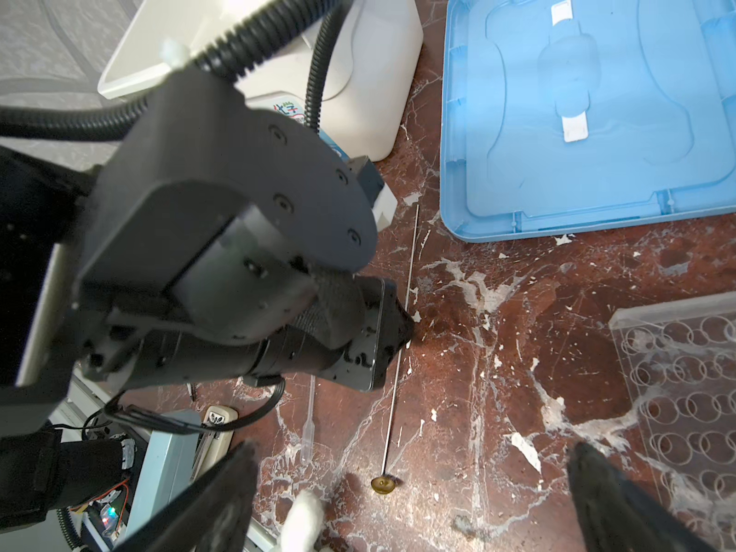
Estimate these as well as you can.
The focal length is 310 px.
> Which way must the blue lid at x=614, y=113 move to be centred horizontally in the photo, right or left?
left
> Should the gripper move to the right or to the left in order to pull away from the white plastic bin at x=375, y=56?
right
